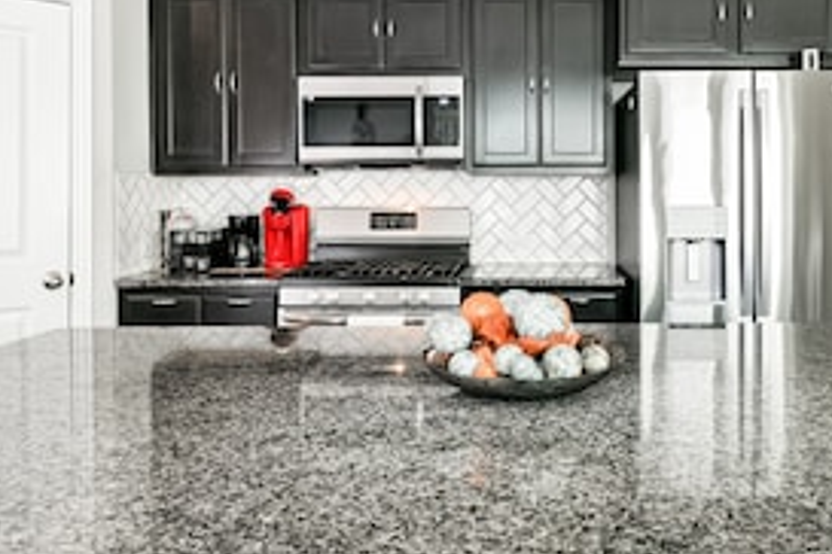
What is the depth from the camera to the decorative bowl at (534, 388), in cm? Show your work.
Opposite edges: (425, 367), (616, 369)
Actual span across the view ≈ 28.1 cm
Span in pixels = √((616 − 425)² + (369 − 367)²) = 191 px
Focal length ≈ 910 px
Distance from the camera = focal length × actual span / span in pixels = 910 × 28.1 / 191 = 133.9 cm
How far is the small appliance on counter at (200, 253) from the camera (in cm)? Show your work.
Opposite edges: (165, 250), (227, 250)
Actual span across the view ≈ 28.6 cm
Span in pixels = 227 − 165 = 62 px
Distance from the camera = focal length × actual span / span in pixels = 910 × 28.6 / 62 = 419.8 cm
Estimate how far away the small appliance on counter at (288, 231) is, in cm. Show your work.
Opposite edges: (282, 187), (286, 273)
Actual span across the view ≈ 40.5 cm
Span in pixels = √((286 − 282)² + (273 − 187)²) = 86 px
Distance from the camera = focal length × actual span / span in pixels = 910 × 40.5 / 86 = 428.5 cm
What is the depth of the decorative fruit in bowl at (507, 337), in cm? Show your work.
Opposite edges: (424, 352), (612, 352)
Actual span across the view ≈ 28.9 cm
Span in pixels = 612 − 424 = 188 px
Distance from the camera = focal length × actual span / span in pixels = 910 × 28.9 / 188 = 139.9 cm
